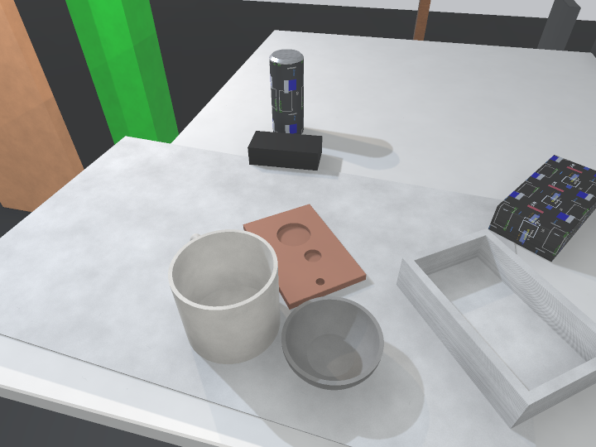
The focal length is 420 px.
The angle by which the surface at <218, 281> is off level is 90°.
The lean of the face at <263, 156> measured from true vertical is 0°.
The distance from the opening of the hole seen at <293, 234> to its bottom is 0.006 m.
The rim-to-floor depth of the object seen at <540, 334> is 0.035 m.
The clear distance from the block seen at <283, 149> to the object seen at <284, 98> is 0.033 m.
